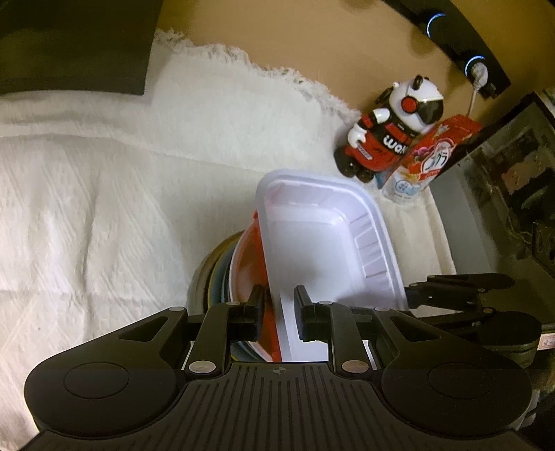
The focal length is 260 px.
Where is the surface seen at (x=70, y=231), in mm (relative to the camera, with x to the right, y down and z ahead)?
(-220, 1, 213)

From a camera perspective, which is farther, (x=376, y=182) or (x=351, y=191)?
(x=376, y=182)

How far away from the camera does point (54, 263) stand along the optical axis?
19.9cm

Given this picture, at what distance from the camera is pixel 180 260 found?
0.292 metres

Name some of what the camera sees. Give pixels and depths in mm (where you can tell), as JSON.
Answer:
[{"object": "white fringed cloth", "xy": [104, 173], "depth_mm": 257}, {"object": "red carton", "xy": [430, 156], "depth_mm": 402}, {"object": "red bowl", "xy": [250, 250]}, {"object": "panda figurine", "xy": [392, 128], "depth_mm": 376}, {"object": "white rectangular tray", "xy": [312, 243], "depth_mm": 212}]

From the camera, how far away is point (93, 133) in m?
0.255

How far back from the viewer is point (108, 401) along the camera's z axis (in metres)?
0.040

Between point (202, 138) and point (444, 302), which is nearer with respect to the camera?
point (444, 302)

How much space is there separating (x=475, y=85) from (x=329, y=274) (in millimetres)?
447

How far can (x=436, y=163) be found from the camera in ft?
1.506

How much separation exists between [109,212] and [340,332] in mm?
284

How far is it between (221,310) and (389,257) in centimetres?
15.7

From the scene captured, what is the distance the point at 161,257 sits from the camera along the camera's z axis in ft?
0.925

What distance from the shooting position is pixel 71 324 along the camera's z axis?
0.194m

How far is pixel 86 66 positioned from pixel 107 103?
0.242 ft

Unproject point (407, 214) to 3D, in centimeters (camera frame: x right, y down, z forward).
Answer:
(28.1, -3.6, 52.3)

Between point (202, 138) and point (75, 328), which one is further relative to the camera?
point (202, 138)

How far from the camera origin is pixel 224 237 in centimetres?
33.0
